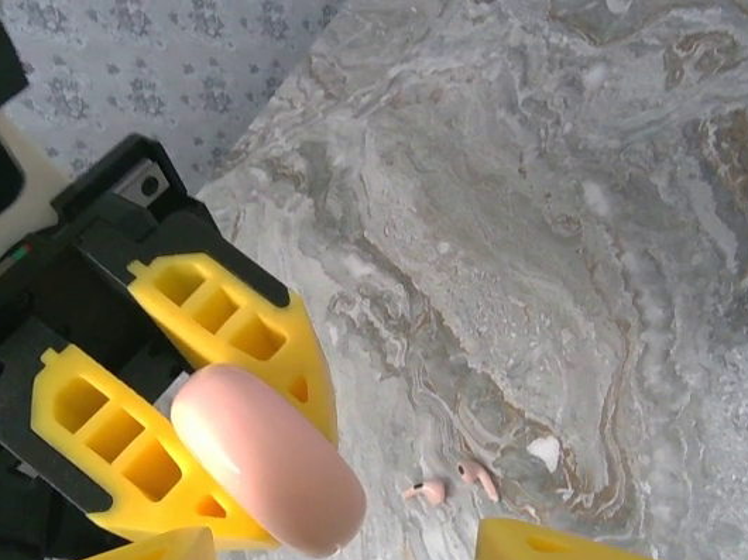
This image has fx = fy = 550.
Operator: Which side border of the image, left or right, has more space between it and the white fleck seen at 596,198?
Robot: Left
Operator: Which way in the image would the pale pink earbud seen at 473,473 need to slide to cover the white fleck, left or right?
Robot: Right
Operator: Scrolling through this picture from its upper end, which of the pale pink earbud seen at 473,473 or the white fleck do you come across first?
Robot: The white fleck
